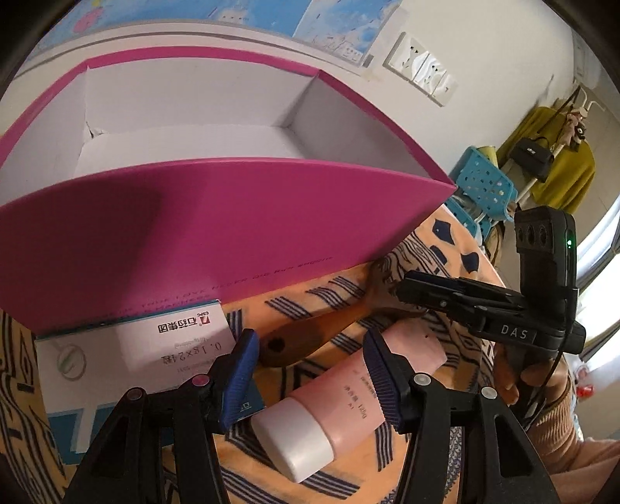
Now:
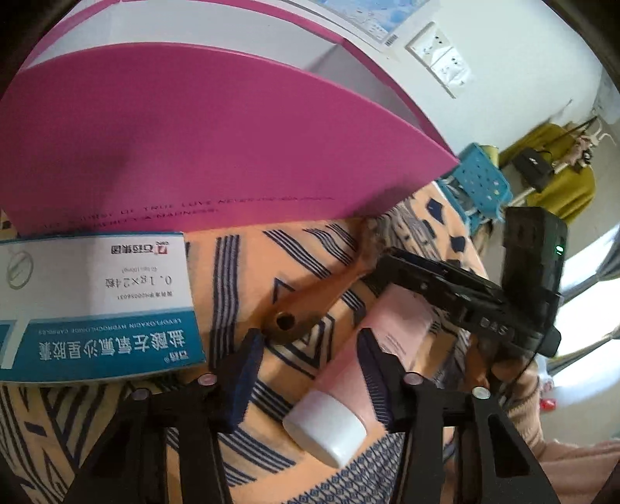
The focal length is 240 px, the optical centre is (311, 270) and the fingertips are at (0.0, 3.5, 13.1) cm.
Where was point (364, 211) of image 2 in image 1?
[373, 256]
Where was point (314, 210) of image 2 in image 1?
[328, 267]
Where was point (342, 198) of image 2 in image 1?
[349, 251]
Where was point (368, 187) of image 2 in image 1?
[372, 235]
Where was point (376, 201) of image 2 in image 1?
[381, 244]
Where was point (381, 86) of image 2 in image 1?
[366, 118]
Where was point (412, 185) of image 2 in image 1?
[415, 221]
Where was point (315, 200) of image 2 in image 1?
[327, 259]
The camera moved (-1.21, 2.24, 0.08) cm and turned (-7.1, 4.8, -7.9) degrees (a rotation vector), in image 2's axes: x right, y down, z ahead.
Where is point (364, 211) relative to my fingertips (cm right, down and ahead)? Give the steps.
In image 1: (373, 256)
Lens distortion: too large to triangulate
Estimated depth ≈ 21.6 cm
Right of the camera ≈ 5.0 cm
Down from the camera ≈ -5.5 cm
Offset = (right, down, depth) - fingertips = (5.0, -5.5, 21.6) - (0.0, 3.5, 13.1) = (5.0, -9.0, 8.5) cm
Between the fingers? no
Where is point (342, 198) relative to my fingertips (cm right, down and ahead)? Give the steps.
In image 1: (349, 251)
Lens distortion: too large to triangulate
Estimated depth ≈ 17.0 cm
Right of the camera ≈ 2.3 cm
Down from the camera ≈ -5.3 cm
Offset = (right, down, depth) - fingertips = (2.3, -5.3, 17.0) - (0.0, 3.5, 13.1) = (2.3, -8.8, 3.9) cm
Between the fingers? no
